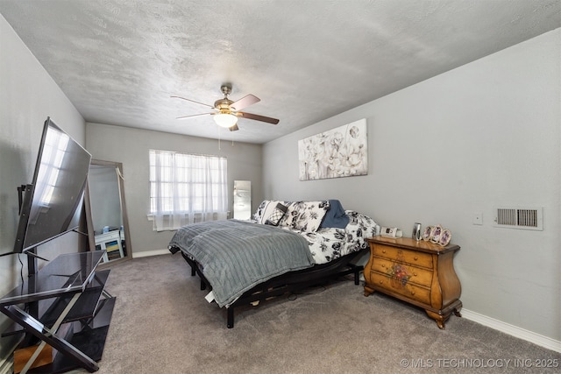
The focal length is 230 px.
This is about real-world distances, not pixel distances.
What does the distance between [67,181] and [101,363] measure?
1.40 meters

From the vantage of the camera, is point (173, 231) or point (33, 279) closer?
point (33, 279)

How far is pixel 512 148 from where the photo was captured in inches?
79.1

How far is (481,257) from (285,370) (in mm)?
2049

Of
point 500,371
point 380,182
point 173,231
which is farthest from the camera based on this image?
point 173,231

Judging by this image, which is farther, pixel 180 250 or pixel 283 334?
pixel 180 250

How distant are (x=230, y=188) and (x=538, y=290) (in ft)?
16.1

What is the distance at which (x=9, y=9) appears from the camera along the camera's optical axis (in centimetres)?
155

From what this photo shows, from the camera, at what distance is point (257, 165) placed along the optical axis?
5812 millimetres

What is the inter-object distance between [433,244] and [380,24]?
205cm

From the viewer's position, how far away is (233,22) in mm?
1700

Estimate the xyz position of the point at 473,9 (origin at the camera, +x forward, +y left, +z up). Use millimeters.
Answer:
(1596, -1336, 1230)

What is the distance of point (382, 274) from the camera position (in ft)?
8.37

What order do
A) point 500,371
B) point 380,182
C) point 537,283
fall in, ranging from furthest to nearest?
point 380,182 > point 537,283 > point 500,371

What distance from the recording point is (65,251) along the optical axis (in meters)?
2.92

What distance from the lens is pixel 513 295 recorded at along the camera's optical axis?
78.6 inches

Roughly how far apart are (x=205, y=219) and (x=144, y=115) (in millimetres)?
2379

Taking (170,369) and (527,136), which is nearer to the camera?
(170,369)

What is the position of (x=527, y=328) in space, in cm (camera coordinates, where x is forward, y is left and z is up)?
(191, -205, -118)

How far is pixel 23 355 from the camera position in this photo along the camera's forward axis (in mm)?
1497

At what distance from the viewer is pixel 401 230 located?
2826 millimetres

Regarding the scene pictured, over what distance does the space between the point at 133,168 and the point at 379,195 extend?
14.2 feet

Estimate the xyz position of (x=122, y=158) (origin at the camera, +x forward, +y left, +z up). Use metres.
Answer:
(4.27, 2.93, 0.54)
